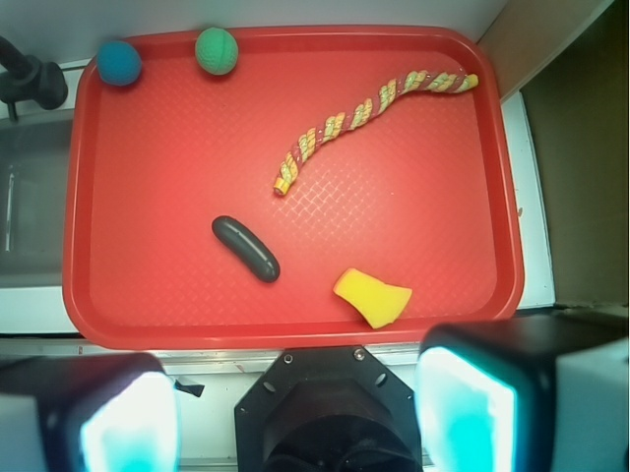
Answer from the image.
Q: the point at (242,377) further than 210 millimeters from cam
Answer yes or no.
A: yes
Q: Checking: how far is the point at (476,19) from the point at (390,355)?
A: 336 millimeters
Q: what's the real distance the point at (447,90) to the point at (321,256)
A: 207 millimeters
Q: Estimate the true distance between the point at (242,377) and the point at (140,287).
A: 126 millimeters
Q: At what distance from the camera does the point at (476,19) appear?
A: 297 millimeters
